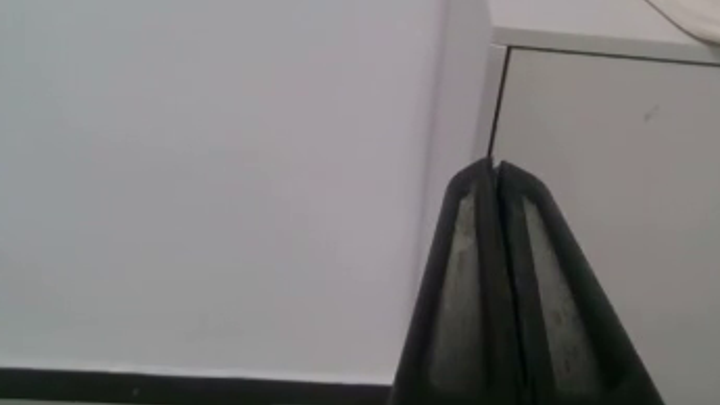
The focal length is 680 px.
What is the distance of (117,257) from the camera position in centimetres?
91.0

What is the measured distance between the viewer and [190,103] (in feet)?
2.500

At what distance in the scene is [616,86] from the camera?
1.243ft

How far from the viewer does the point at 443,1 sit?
2.201 feet

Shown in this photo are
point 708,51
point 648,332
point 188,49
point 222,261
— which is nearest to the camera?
point 708,51

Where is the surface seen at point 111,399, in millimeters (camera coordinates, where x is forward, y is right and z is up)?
(1082, -384, -307)

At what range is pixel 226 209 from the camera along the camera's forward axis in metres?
0.850

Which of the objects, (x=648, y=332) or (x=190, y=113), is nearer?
(x=648, y=332)

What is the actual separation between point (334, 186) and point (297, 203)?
0.054m

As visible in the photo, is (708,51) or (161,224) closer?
(708,51)

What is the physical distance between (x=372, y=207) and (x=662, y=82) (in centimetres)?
49.5

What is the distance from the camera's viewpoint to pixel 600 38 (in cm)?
35.8

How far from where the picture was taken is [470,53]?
444 millimetres

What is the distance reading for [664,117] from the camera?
0.393 meters

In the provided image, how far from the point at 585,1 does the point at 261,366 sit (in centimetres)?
79.9

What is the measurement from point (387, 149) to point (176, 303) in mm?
391

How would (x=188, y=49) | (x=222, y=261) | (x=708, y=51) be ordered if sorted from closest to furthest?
(x=708, y=51), (x=188, y=49), (x=222, y=261)

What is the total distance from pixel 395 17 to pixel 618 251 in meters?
0.349

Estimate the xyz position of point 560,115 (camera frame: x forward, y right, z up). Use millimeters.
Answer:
(392, 119, 52)

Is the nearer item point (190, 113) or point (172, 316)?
point (190, 113)

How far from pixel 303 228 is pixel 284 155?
11.1 cm

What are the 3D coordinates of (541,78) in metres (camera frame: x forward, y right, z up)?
(0.376, 0.103, 0.071)

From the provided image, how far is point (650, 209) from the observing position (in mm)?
438
